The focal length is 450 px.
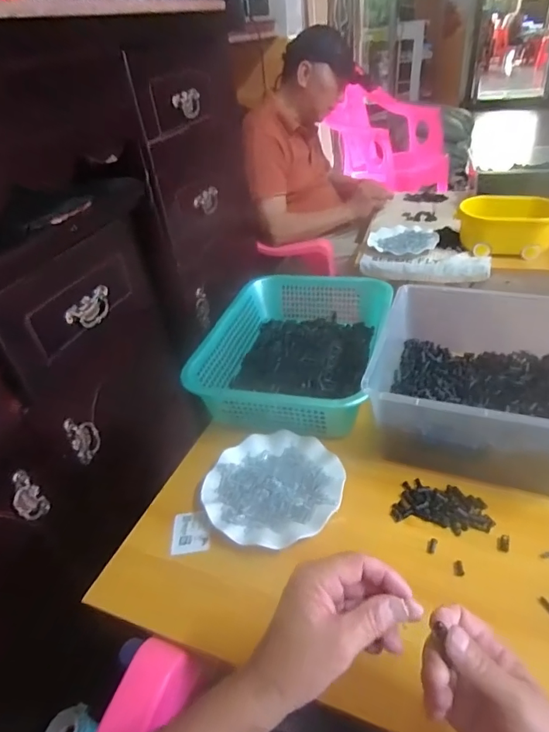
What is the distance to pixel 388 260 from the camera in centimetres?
115.1

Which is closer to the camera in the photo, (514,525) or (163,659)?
(163,659)

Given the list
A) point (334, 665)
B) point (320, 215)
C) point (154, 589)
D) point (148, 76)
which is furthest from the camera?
point (320, 215)

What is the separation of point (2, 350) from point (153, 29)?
20.72 inches

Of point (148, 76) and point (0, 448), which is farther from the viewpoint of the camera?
point (148, 76)

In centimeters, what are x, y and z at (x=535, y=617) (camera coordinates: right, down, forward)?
(27.3, 26.1, 46.7)

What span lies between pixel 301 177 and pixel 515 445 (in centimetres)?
113.0

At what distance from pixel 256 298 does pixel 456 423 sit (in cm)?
50.3

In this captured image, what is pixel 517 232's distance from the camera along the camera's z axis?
105.2cm

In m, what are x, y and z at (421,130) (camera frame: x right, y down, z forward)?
(0.765, -1.220, 2.283)

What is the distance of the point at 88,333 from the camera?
2.258ft

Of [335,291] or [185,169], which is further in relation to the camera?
[335,291]

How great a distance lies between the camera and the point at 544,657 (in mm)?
441

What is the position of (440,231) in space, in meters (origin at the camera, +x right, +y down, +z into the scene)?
(0.450, -0.365, 1.195)

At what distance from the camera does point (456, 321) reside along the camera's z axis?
2.554 feet

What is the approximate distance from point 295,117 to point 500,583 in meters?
1.313

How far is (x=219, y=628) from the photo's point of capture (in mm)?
495

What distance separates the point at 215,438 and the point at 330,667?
426 millimetres

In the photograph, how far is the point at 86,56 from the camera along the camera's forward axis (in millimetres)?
609

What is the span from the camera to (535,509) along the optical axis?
21.92 inches

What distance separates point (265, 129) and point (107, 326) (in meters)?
0.839

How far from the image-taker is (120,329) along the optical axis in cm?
76.6

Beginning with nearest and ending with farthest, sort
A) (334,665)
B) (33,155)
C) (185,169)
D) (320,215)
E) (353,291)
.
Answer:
(334,665), (33,155), (185,169), (353,291), (320,215)
